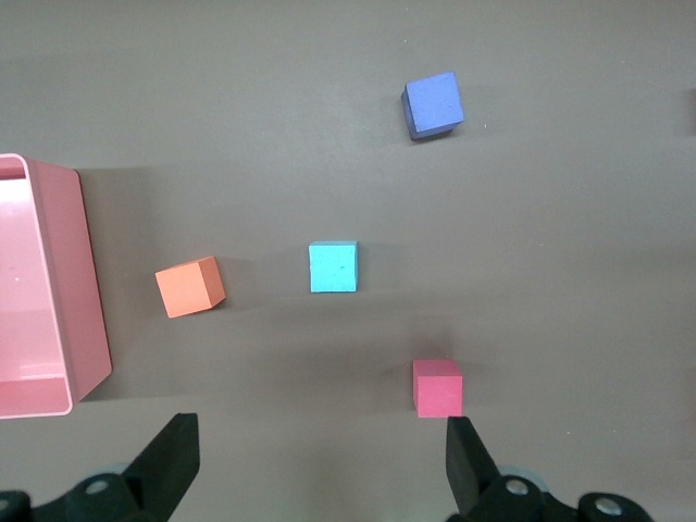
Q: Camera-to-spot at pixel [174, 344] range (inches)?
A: Approximately 24.2 inches.
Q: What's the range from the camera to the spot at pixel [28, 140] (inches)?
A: Depth: 22.6 inches.
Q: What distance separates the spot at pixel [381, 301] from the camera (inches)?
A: 23.5 inches.
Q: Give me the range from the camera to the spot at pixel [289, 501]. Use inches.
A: Close to 25.5 inches.
